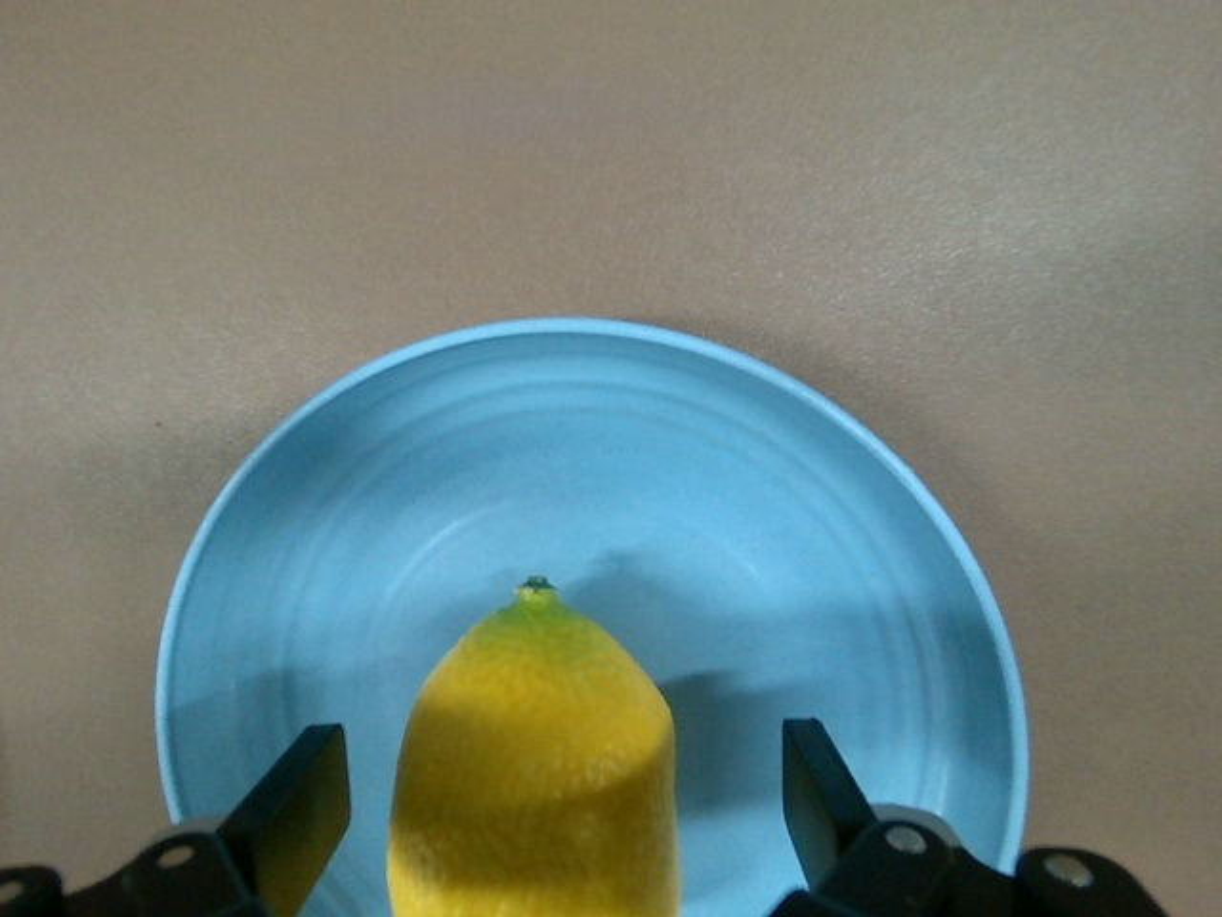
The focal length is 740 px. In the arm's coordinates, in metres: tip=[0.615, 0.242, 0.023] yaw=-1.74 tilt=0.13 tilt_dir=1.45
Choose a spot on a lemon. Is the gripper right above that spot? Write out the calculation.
Lemon: at (535, 765)
Where the gripper would land: (566, 730)
Offset right in the image ~ 0.000 m
Offset up in the image ~ 0.009 m (measured parallel to the ground, though from here the point appears below the landing spot)
Image right, in the arm's axes = (cos(yaw), sin(yaw)) = (cos(-1.74), sin(-1.74)) = (-0.168, -0.986)
Image up, in the arm's axes = (-sin(yaw), cos(yaw)) = (0.986, -0.168)
Move = offset right * image right + offset up * image up = 0.000 * (-0.168, -0.986) + 0.009 * (0.986, -0.168) = (0.009, -0.002) m
Target = tip + move = (0.615, 0.242) + (0.009, -0.002) = (0.624, 0.240) m
Distance to move = sqrt(0.009**2 + (-0.002)**2) = 0.009 m
Lined up (within 0.02 m)? 0.009 < 0.02, so yes
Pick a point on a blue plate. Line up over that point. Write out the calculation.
Blue plate: at (346, 516)
Where the gripper would land: (566, 730)
Offset right in the image ~ -0.058 m
Offset up in the image ~ 0.044 m
Image right, in the arm's axes = (cos(yaw), sin(yaw)) = (cos(-1.74), sin(-1.74)) = (-0.168, -0.986)
Image up, in the arm's axes = (-sin(yaw), cos(yaw)) = (0.986, -0.168)
Move = offset right * image right + offset up * image up = -0.058 * (-0.168, -0.986) + 0.044 * (0.986, -0.168) = (0.053, 0.050) m
Target = tip + move = (0.615, 0.242) + (0.053, 0.050) = (0.668, 0.292) m
Distance to move = sqrt(0.053**2 + 0.050**2) = 0.073 m
Lined up before moving (within 0.02 m)? 0.073 >= 0.02, so no
